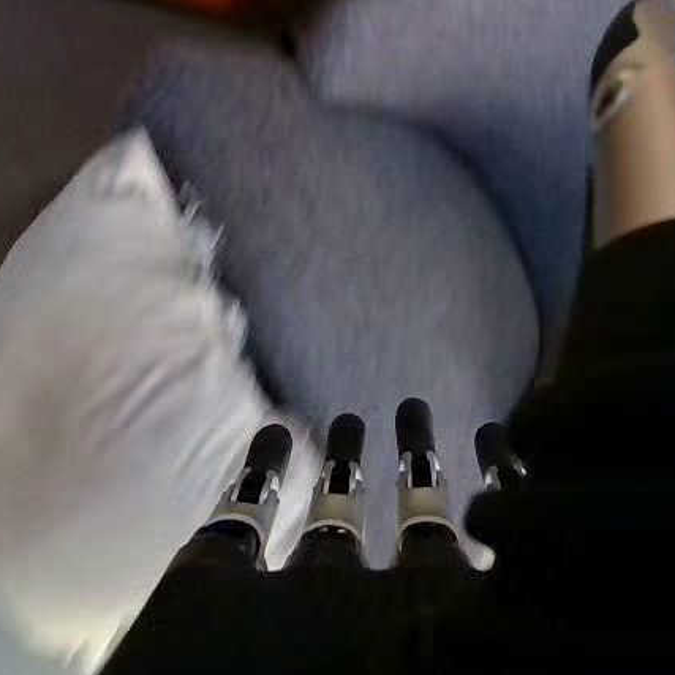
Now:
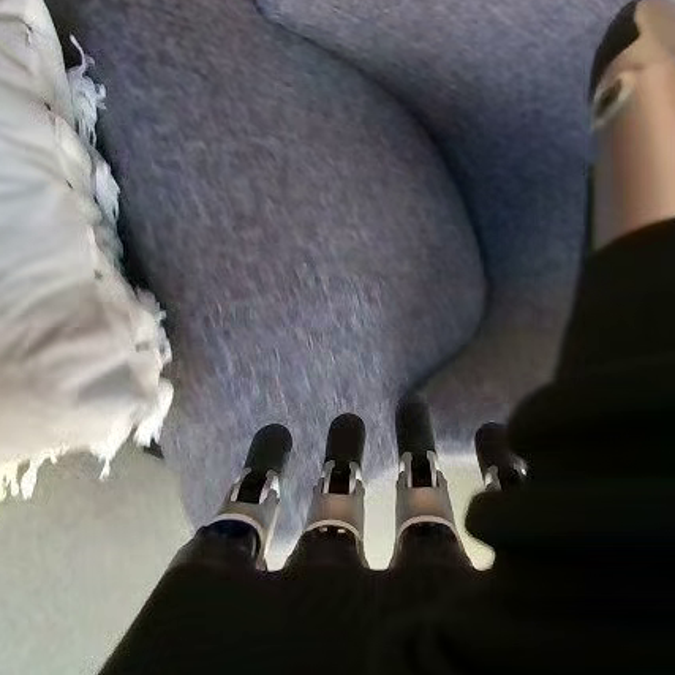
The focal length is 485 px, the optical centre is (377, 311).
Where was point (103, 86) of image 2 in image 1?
[217, 226]
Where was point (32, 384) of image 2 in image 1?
hidden
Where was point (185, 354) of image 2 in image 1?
hidden
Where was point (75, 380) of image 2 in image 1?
hidden
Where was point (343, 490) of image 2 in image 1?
on the gripper
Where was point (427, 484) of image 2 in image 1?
on the gripper
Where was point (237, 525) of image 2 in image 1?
on the gripper
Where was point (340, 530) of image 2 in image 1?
on the gripper
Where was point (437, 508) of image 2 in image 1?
on the gripper
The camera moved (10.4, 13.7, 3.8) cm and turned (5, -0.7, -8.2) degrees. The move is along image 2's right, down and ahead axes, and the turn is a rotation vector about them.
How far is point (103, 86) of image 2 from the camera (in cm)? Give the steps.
Match in image 1: (217, 226)
Lens distortion: small
Corrected for the turn = (217, 226) rotated by (-5, 0.7, 8.2) degrees = (236, 248)
Shift in y = 248 - 86 = 162 px
Pixels from centre = 248 - 311 = -63 px
Depth = (focal length × move down - pixels from centre × move ahead) / shift = (485 × 13.7 - (-63) × 3.8) / 162 = (6644.5 - (-239.4)) / 162 = 6883.9 / 162 = 42.5 cm
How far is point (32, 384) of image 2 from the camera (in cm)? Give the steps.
Match in image 1: hidden, so can't triangulate
Depth by eye ≈ 33.0 cm
